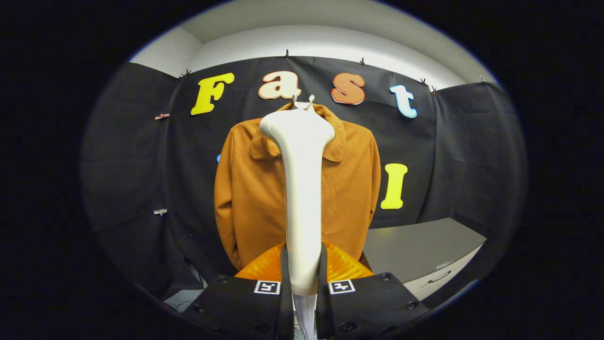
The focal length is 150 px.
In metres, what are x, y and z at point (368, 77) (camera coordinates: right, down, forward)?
(0.395, -0.719, 0.727)

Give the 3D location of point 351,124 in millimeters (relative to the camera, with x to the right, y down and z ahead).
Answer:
(125, -162, 388)

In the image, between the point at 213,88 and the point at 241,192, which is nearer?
the point at 241,192

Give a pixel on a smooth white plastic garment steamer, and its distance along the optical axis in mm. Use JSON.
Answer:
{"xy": [302, 188], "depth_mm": 119}

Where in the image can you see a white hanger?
(302, 105)

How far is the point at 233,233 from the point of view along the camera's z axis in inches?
14.73

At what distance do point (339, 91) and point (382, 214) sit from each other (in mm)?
884

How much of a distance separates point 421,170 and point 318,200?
104.2cm

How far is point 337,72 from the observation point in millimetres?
723

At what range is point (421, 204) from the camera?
34.56 inches

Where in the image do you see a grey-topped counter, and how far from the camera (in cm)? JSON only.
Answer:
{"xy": [424, 245], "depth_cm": 34.1}

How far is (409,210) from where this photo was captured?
2.865 feet

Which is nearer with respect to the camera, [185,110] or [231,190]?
[231,190]

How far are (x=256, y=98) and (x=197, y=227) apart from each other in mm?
979

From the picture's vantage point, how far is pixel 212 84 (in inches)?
26.84

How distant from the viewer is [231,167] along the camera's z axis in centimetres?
36.4

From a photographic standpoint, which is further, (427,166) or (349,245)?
(427,166)

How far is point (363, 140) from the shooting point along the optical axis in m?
0.380

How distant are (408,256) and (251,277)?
17.48 inches

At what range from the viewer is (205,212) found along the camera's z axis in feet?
2.504
